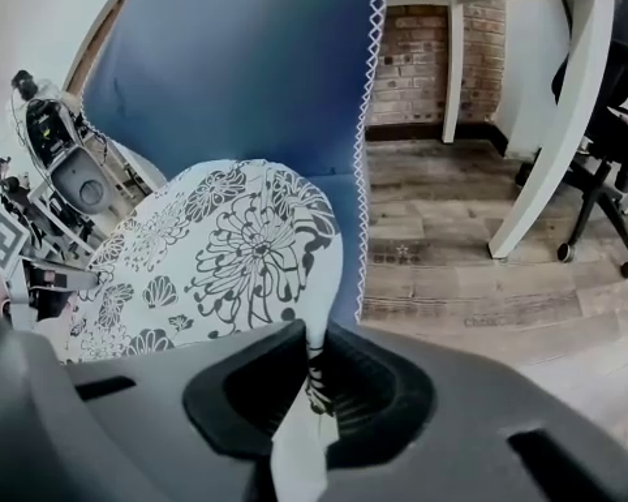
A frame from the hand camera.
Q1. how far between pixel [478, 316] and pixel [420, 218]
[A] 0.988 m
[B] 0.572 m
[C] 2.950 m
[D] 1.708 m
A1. B

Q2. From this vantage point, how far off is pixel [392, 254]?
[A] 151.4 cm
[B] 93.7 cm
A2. B

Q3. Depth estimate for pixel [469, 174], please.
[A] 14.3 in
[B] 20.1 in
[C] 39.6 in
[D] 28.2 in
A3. C

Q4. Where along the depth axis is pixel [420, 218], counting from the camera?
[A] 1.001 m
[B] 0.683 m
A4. A

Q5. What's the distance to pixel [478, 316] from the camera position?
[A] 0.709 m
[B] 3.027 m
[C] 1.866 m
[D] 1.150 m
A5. A

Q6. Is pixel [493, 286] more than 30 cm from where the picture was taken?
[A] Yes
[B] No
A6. A

